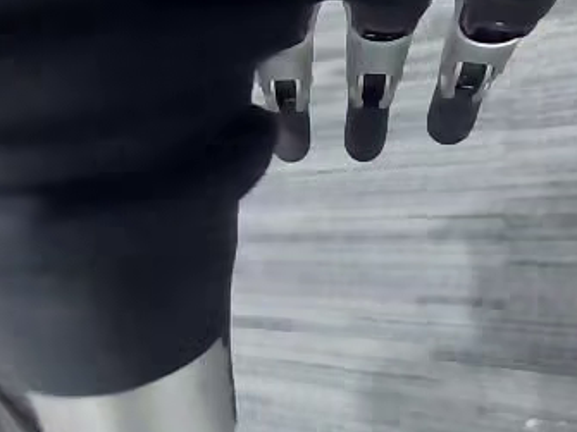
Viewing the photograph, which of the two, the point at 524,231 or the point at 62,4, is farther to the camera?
the point at 524,231

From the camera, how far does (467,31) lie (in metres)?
0.123

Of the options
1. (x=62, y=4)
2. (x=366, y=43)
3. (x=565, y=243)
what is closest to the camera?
(x=62, y=4)

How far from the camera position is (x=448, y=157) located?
59.2 cm

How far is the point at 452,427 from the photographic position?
0.537 metres

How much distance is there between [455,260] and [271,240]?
0.242 meters

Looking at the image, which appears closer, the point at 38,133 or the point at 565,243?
the point at 38,133

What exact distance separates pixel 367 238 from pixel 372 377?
0.537ft

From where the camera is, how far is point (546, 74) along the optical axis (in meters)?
0.559

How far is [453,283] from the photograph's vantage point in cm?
56.4

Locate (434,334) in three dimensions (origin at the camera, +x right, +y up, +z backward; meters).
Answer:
(0.162, -0.131, -0.563)

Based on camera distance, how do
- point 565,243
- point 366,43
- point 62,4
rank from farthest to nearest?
point 565,243, point 366,43, point 62,4

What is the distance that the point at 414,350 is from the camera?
1.873ft

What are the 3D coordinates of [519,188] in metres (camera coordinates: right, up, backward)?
(0.246, 0.029, -0.550)

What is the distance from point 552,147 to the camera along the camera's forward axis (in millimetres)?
543

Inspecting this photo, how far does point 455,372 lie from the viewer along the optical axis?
54.5 cm

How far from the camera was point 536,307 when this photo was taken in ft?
1.710

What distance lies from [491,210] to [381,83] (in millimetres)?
446

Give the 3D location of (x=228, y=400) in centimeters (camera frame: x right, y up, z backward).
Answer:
(-0.8, -2.6, -7.2)

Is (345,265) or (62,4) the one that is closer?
(62,4)

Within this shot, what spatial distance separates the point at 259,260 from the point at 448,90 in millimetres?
559

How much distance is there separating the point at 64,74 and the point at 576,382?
568mm

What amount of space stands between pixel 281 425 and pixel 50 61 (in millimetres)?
654
